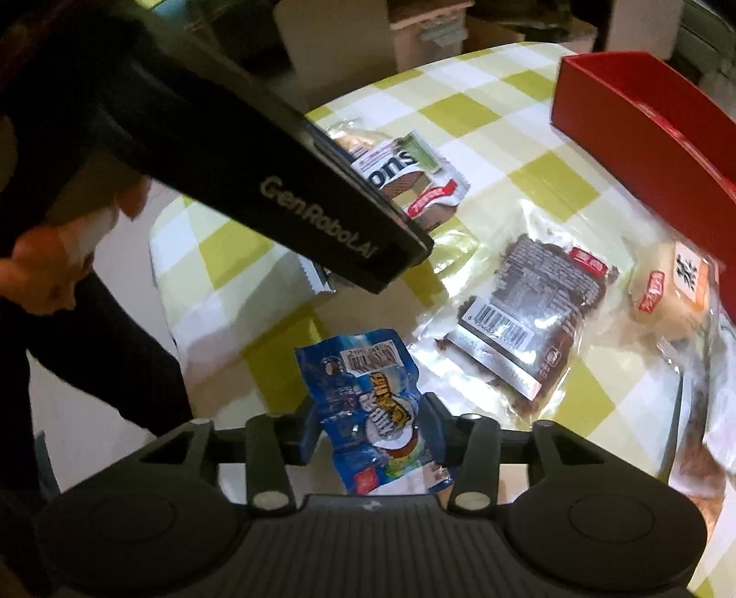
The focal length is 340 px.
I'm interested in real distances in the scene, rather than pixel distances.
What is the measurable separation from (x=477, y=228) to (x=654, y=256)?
116 mm

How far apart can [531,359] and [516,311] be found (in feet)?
0.09

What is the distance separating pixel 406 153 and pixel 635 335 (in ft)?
0.56

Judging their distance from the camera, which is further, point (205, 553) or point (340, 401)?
point (340, 401)

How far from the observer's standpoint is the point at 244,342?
0.21 metres

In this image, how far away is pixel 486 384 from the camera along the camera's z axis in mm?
173

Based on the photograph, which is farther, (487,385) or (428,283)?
(428,283)

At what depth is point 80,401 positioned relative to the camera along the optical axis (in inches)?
30.53

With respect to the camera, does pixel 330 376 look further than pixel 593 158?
No

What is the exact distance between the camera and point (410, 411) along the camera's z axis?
0.13 metres

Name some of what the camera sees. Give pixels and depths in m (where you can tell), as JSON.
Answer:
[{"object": "blue snack pouch", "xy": [373, 410], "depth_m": 0.128}, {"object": "red box", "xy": [644, 134]}]

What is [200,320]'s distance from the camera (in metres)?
0.22

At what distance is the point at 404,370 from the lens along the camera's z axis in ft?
0.44

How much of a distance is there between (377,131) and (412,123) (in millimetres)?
30

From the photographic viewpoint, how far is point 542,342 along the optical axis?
0.538 ft

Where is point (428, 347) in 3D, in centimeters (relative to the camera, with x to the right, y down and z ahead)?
(3.2, 1.5, 18.7)

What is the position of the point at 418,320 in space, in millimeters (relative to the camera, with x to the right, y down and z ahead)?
(27, 0, 194)

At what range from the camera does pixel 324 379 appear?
129 millimetres
